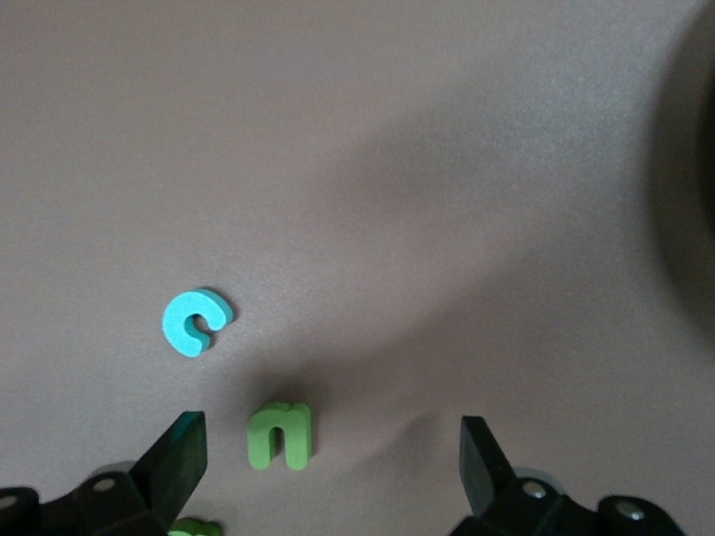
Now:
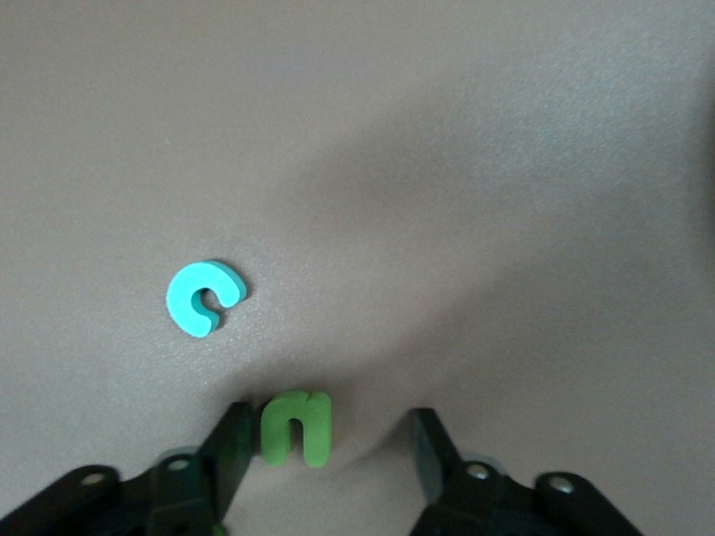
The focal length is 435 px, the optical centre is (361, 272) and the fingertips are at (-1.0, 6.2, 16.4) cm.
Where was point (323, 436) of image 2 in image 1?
[303, 442]
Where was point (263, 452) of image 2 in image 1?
[249, 459]
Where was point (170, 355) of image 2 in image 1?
[168, 372]
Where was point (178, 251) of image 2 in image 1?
[172, 281]
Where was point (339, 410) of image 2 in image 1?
[320, 416]
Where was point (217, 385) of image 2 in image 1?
[209, 398]
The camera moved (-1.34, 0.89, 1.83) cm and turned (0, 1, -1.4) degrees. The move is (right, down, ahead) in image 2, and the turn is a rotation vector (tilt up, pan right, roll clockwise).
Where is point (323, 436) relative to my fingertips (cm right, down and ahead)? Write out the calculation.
Match in image 1: (303, 442)
Lens distortion: small
Without the rotation = (303, 442) rotated by (0, -1, 1.4) degrees = (291, 441)
Disparity in x = 291 - 323 = -32 px
Pixels from centre = 291 - 361 = -70 px
Depth = (focal length * move right - pixels from centre * move ahead) / disparity = (435 * (-1.34) - (-70) * 1.83) / (-32) = (-582.9 - (-128.1)) / (-32) = -454.8 / (-32) = 14.2 cm
Right of the camera = (x - centre x) * depth / focal length = (323 - 361) * 14.2 / 435 = -1.2 cm
Down from the camera = (y - centre y) * depth / focal length = (436 - 272) * 14.2 / 435 = 5.4 cm
Offset = (right, down, depth) - fingertips = (-1.2, 5.4, 14.2) - (-1.0, 6.2, 16.4) = (-0.2, -0.8, -2.2) cm
Between the fingers? maybe
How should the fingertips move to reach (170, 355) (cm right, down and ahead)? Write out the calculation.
Match in image 1: (168, 372)
Lens distortion: small
Without the rotation = (168, 372) rotated by (0, -1, 1.4) degrees = (156, 368)
Disparity in x = 156 - 170 = -14 px
Pixels from centre = 156 - 361 = -205 px
Depth = (focal length * move right - pixels from centre * move ahead) / disparity = (435 * (-1.34) - (-205) * 1.83) / (-14) = (-582.9 - (-375.15)) / (-14) = -207.75 / (-14) = 14.8 cm
Right of the camera = (x - centre x) * depth / focal length = (170 - 361) * 14.8 / 435 = -6.5 cm
Down from the camera = (y - centre y) * depth / focal length = (355 - 272) * 14.8 / 435 = 2.8 cm
Offset = (right, down, depth) - fingertips = (-6.5, 2.8, 14.8) - (-1.0, 6.2, 16.4) = (-5.5, -3.4, -1.6) cm
Between the fingers? no
